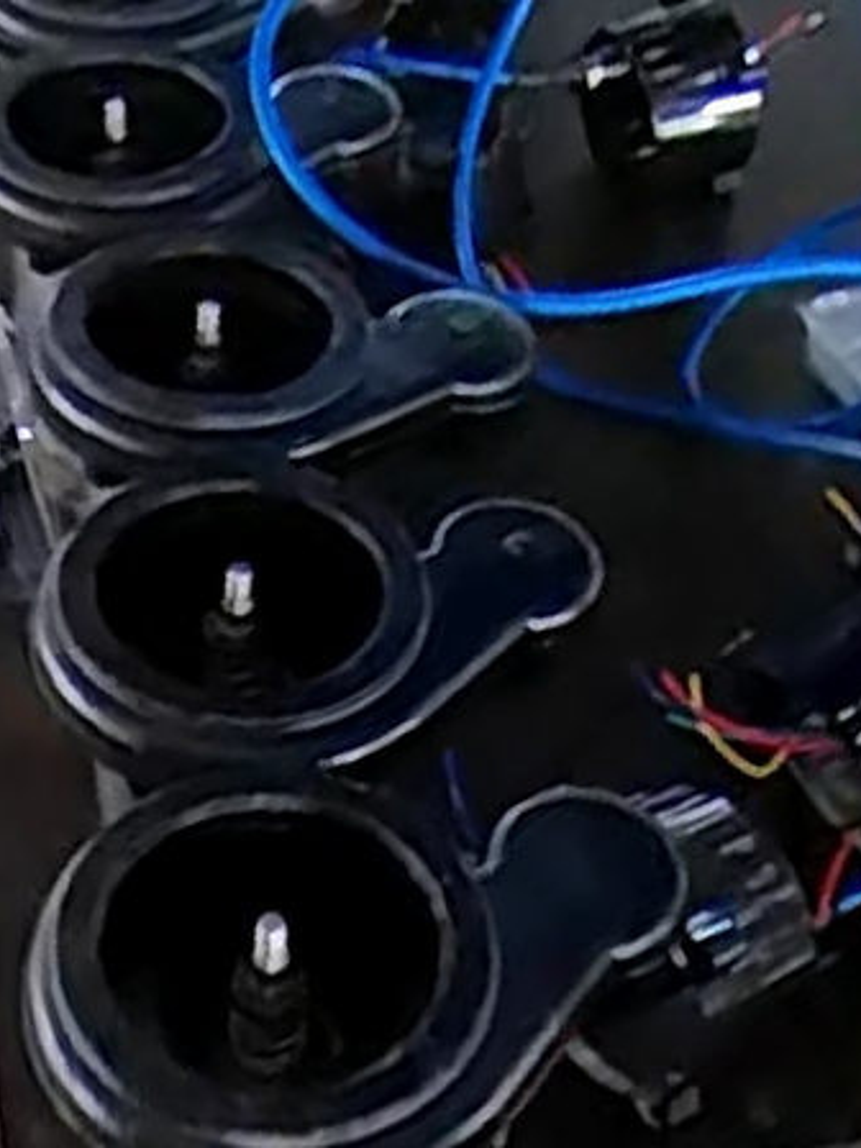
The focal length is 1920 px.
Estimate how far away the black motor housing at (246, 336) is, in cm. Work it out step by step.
Endpoints: (28, 365), (534, 333)
Actual size: about 17.5 cm
Size in pixels = sqrt((534 - 28)^2 + (365 - 333)^2) = 507 px
Distance from the camera = focal length * actual size / size in pixels = 1920 * 17.5 / 507 = 66.3 cm
